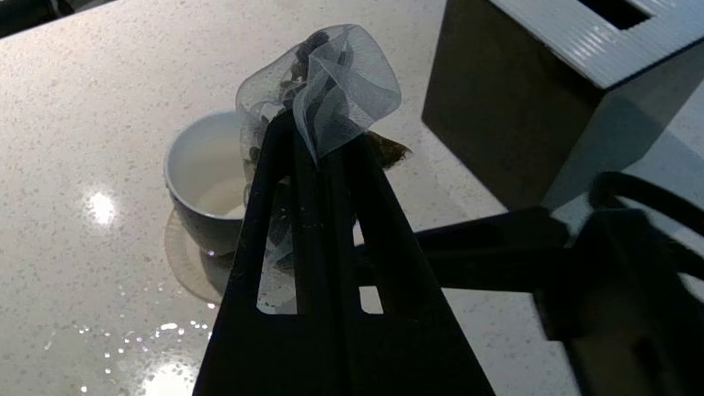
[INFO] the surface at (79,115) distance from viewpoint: 0.513 metres
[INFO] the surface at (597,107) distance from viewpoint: 0.370 metres
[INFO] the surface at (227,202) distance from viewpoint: 0.427 metres
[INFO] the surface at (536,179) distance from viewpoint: 0.442 metres
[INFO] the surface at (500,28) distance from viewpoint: 0.402 metres
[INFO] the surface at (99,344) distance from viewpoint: 0.404 metres
